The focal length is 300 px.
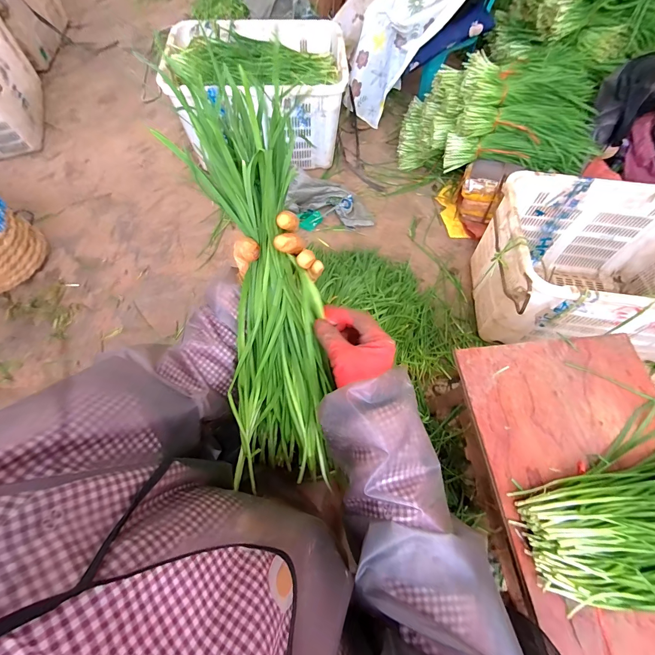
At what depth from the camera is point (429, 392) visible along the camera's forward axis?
94.7 cm

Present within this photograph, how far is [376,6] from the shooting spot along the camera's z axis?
3.975 ft

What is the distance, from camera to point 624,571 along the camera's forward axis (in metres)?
0.455

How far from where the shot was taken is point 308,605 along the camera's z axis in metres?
0.205

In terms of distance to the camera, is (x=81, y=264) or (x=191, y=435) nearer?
(x=191, y=435)

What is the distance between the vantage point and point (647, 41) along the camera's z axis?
3.984 ft

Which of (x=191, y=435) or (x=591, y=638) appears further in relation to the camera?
(x=591, y=638)

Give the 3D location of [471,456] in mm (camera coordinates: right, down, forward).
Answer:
(358, 321, 761)

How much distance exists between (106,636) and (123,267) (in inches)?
50.24

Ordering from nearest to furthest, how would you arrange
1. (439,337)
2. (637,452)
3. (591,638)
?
(591,638) < (637,452) < (439,337)

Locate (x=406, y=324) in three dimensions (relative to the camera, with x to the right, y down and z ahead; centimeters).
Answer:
(26.2, -1.0, 100.7)

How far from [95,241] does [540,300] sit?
1.579 m

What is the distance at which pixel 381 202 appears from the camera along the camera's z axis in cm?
135.9

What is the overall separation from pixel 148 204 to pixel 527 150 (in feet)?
5.078

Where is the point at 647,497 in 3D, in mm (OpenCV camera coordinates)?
(526, 279, 506)

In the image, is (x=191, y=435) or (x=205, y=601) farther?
(x=191, y=435)

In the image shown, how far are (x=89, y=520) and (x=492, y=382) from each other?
2.114 feet

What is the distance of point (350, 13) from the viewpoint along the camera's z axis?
1457mm

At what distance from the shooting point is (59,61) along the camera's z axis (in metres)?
1.624

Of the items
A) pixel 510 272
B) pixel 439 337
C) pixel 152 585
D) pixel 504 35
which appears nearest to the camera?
pixel 152 585

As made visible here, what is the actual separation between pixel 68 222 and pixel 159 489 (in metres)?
1.455

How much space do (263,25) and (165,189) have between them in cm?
78.6

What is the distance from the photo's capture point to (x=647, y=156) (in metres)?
1.202
